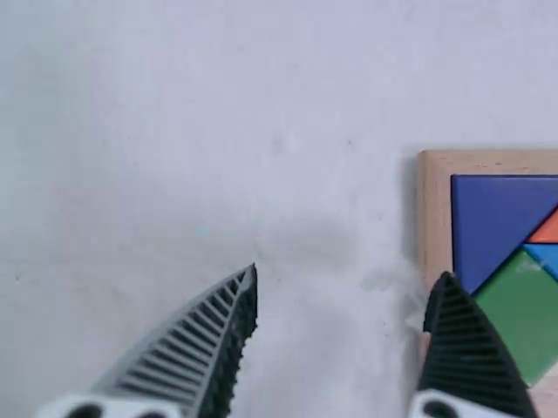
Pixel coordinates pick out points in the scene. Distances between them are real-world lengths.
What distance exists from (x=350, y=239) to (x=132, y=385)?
0.330ft

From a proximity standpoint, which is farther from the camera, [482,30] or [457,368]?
[482,30]

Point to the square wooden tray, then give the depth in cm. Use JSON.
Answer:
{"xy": [432, 217], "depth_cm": 15.0}

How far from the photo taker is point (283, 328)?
15.5 cm

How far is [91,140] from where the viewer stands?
16.6 centimetres

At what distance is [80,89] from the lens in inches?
6.64

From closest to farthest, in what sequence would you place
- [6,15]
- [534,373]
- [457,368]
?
[457,368]
[534,373]
[6,15]

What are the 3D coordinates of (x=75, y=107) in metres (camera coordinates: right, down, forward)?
(-0.087, -0.045, 0.168)

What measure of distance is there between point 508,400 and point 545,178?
0.100 metres

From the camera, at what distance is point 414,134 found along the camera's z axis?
6.21 inches

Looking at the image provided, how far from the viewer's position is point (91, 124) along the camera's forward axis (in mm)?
167

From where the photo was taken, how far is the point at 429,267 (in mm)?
151

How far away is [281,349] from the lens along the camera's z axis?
155mm

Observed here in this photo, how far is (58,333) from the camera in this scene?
0.525 ft

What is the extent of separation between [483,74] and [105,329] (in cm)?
18.3

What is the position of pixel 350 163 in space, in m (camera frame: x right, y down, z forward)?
(0.028, -0.020, 0.159)

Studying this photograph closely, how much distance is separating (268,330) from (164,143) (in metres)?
0.088
